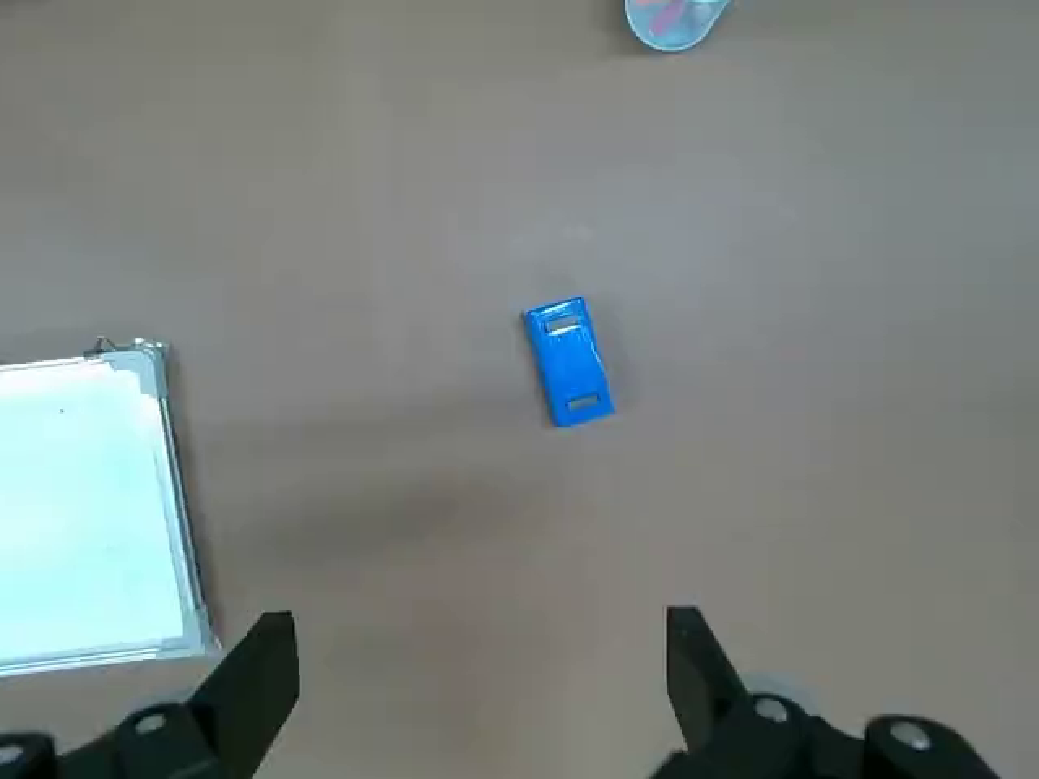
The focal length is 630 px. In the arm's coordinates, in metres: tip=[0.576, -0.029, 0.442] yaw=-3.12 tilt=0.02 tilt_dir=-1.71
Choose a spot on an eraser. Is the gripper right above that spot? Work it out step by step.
Eraser: pixel (569, 362)
Going straight down, the gripper lands at: (512, 407)
Error right in the picture ≈ 0.050 m
Error up in the picture ≈ 0.043 m
Picture right, in the arm's axes = (cos(yaw), sin(yaw)) = (cos(-3.12), sin(-3.12)) = (-1.000, -0.022)
Picture up, in the arm's axes = (-sin(yaw), cos(yaw)) = (0.022, -1.000)
Move = error right · picture right + error up · picture up = 0.050 · (-1.000, -0.022) + 0.043 · (0.022, -1.000) = (-0.049, -0.044) m
New position = tip + move = (0.576, -0.029) + (-0.049, -0.044) = (0.527, -0.073) m
Length of the move = √((-0.049)² + (-0.044)²) = 0.066 m
Lined up (within 0.02 m)? 0.066 ≥ 0.02, so no
